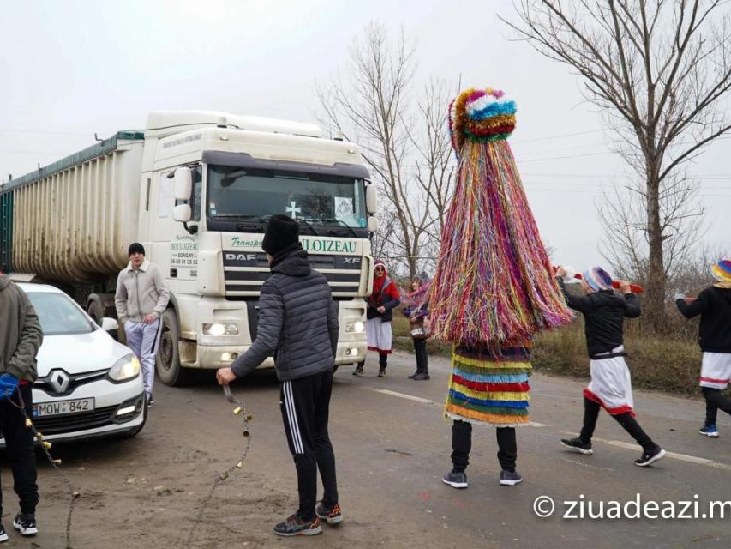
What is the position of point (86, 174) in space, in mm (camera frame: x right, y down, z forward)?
(-4925, -1765, 12993)

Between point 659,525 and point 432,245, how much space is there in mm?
14579

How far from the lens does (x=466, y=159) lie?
5.50m

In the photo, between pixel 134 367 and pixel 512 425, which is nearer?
pixel 512 425

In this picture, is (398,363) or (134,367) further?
(398,363)

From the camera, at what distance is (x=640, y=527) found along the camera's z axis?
478 cm

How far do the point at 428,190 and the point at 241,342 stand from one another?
34.2 ft

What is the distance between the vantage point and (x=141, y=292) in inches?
339

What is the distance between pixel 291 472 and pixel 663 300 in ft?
29.4

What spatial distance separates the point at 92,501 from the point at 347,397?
458cm

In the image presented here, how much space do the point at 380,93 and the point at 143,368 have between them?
12.8 m

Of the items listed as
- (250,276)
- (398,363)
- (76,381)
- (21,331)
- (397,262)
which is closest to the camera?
(21,331)

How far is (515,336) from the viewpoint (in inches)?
209

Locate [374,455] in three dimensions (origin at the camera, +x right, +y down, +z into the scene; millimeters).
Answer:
(75, 1592, 6461)

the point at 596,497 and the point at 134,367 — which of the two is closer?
the point at 596,497

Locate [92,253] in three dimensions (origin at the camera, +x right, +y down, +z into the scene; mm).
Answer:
(-4663, -359, 12572)

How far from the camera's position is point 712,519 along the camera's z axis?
4.90m

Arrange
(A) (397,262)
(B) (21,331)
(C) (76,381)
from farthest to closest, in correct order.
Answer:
(A) (397,262)
(C) (76,381)
(B) (21,331)

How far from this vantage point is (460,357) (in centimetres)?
552

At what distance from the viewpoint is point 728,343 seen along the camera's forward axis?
284 inches

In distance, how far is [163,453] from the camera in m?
6.55

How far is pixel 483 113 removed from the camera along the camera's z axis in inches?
209

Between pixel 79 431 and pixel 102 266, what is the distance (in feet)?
22.8
